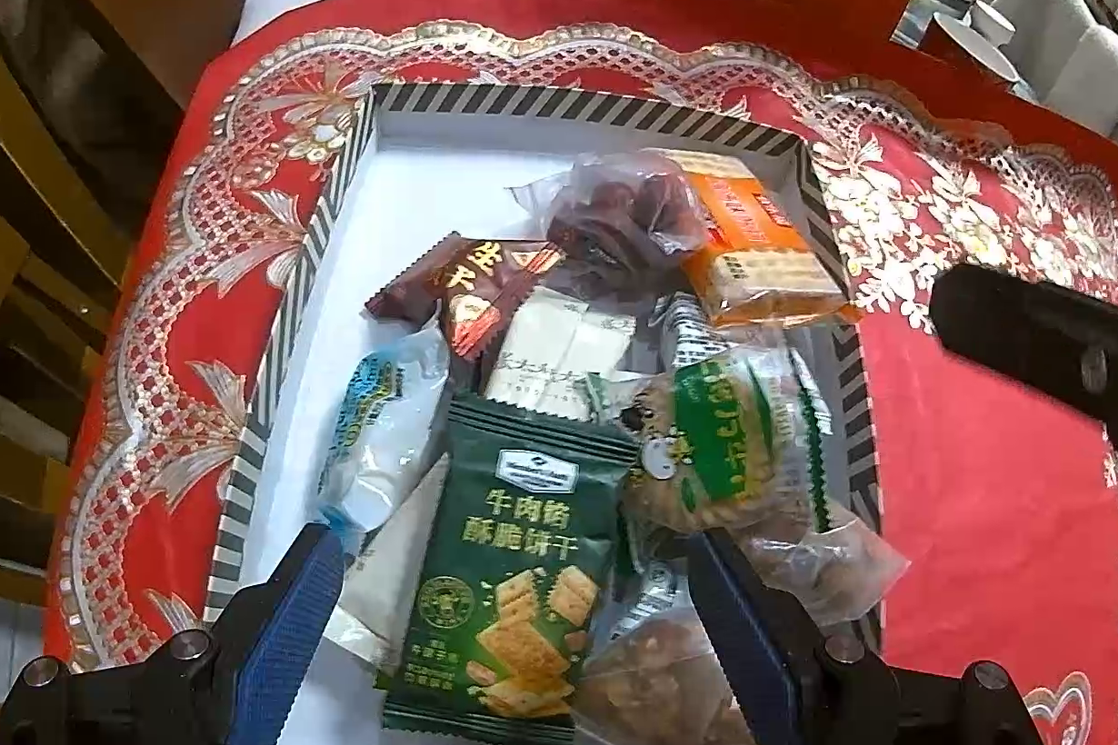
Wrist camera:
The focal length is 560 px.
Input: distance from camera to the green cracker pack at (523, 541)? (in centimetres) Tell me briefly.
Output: The green cracker pack at (523, 541) appears at a camera distance of 14.4 cm.
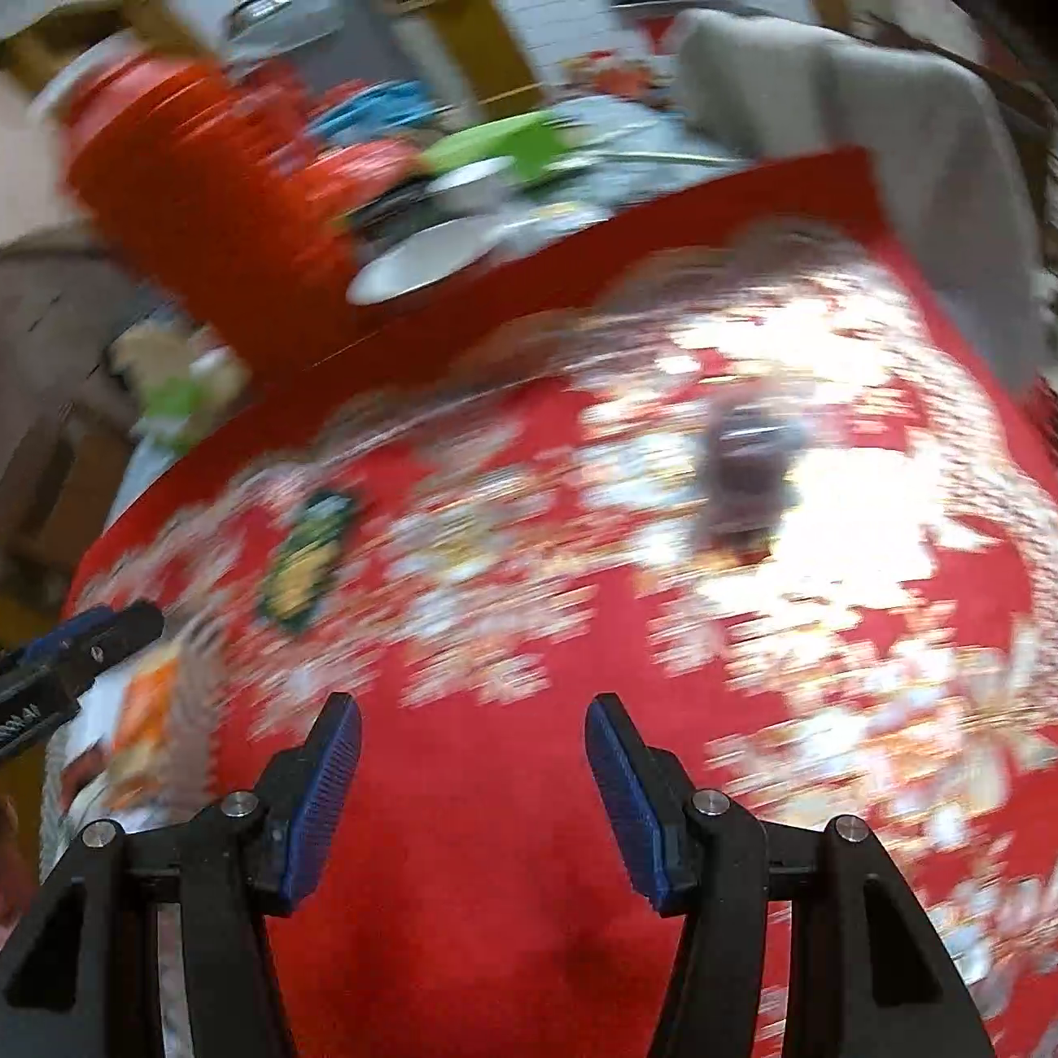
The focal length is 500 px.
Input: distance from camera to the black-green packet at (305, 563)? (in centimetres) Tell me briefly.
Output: The black-green packet at (305, 563) appears at a camera distance of 28.4 cm.
